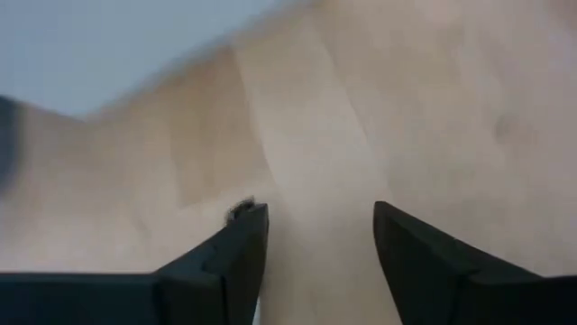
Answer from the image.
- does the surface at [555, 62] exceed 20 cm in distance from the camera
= nope
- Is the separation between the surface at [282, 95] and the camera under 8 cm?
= nope
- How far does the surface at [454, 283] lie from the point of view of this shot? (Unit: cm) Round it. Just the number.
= 6
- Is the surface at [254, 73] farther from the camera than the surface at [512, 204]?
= yep
